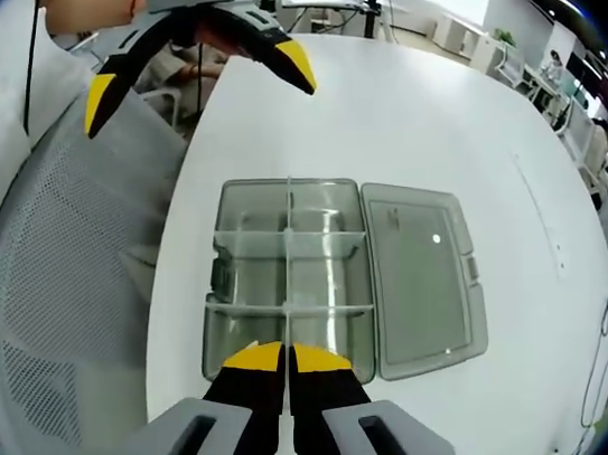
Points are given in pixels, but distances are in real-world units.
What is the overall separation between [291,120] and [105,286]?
30.4 centimetres

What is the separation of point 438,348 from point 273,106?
359 millimetres

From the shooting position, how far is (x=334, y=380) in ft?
0.236

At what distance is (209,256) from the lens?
0.209m

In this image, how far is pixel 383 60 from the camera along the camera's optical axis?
438 millimetres

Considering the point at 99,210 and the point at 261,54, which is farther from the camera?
the point at 99,210

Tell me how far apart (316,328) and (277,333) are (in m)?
0.032

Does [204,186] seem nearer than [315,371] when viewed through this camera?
No

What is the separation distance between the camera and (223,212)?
0.184 meters

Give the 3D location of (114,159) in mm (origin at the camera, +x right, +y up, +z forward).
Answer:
(-201, 77, 187)

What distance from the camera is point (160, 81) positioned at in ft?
2.178

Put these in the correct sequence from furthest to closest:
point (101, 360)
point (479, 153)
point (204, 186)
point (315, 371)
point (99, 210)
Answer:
point (479, 153)
point (204, 186)
point (99, 210)
point (101, 360)
point (315, 371)

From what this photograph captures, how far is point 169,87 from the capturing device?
0.688 m

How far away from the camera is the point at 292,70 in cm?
14.3

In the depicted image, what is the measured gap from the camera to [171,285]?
0.634 ft

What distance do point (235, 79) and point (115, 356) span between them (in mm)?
460

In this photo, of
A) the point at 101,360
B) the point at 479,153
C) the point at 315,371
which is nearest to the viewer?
the point at 315,371

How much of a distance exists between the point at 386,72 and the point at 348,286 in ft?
1.504

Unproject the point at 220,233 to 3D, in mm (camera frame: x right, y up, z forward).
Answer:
(-60, -4, 163)

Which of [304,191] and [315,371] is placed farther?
[304,191]

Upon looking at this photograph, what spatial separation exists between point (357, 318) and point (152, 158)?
280 millimetres

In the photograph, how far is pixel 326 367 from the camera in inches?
3.20

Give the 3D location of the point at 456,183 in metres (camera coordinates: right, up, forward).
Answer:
(0.202, 0.059, 0.263)
